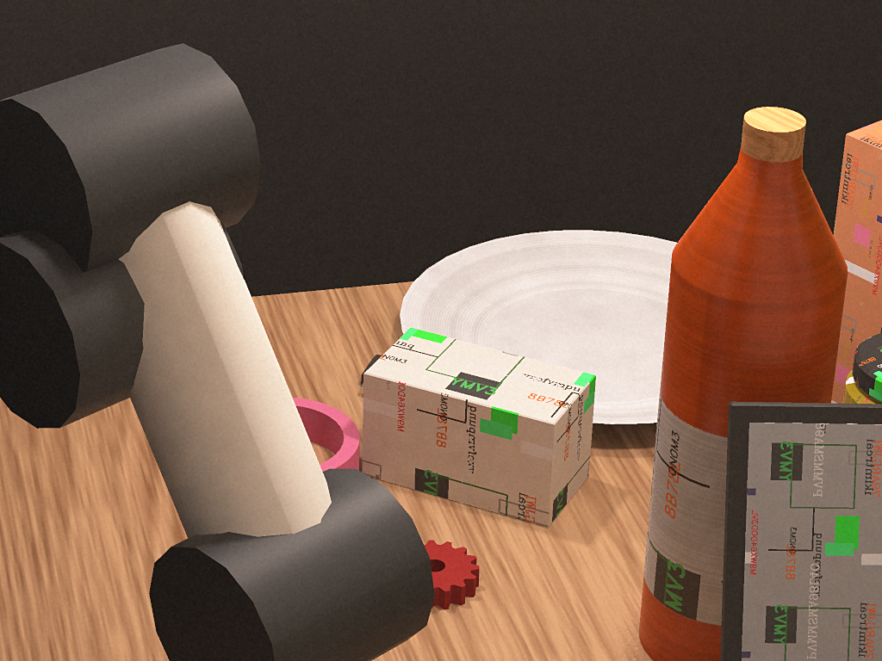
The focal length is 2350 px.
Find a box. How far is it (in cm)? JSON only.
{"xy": [478, 425], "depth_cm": 137.0}
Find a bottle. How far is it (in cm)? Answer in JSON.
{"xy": [728, 350], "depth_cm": 115.7}
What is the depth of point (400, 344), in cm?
142.0
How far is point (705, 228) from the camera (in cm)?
115.8
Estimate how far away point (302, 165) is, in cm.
190.5
